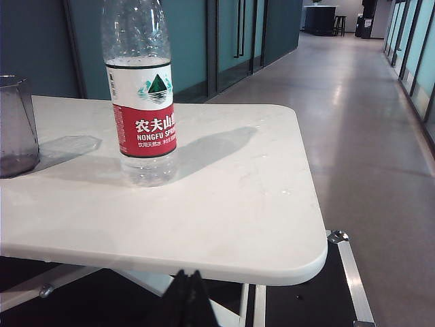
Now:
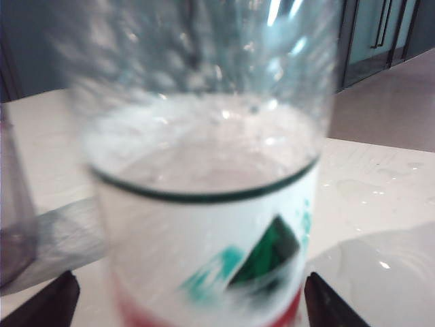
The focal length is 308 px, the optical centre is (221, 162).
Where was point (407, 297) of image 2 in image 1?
[222, 146]
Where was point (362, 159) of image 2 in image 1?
[210, 110]
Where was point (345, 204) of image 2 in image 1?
[200, 126]
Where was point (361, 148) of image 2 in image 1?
[210, 106]
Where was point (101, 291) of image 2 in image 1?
[81, 164]
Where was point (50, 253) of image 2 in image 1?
[41, 158]
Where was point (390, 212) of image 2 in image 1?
[220, 126]
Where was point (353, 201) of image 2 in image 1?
[204, 124]
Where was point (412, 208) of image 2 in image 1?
[231, 124]
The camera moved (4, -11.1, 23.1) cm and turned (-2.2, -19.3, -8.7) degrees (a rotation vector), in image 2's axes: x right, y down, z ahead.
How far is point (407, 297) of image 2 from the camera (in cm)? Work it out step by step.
Same point in image 1: (222, 146)
Lens distortion: small
Corrected for the turn = (222, 146) rotated by (2.2, 19.3, 8.7) degrees = (333, 141)
Parallax in y = 141 − 297 = -156 px
Pixels from centre = 141 − 162 = -21 px
Depth = (focal length × move down − pixels from centre × move ahead) / parallax = (308 × (-11.1) − (-21) × 23.1) / (-156) = (-3418.8 − (-485.1)) / (-156) = -2933.7 / (-156) = 18.8 cm
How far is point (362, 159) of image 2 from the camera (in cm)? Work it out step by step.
Same point in image 1: (210, 110)
Lens distortion: small
Corrected for the turn = (210, 110) rotated by (2.2, 19.3, 8.7) degrees = (326, 102)
Parallax in y = 102 − 159 = -57 px
Pixels from centre = 102 − 162 = -60 px
Depth = (focal length × move down − pixels from centre × move ahead) / parallax = (308 × (-11.1) − (-60) × 23.1) / (-57) = (-3418.8 − (-1386)) / (-57) = -2032.8 / (-57) = 35.7 cm
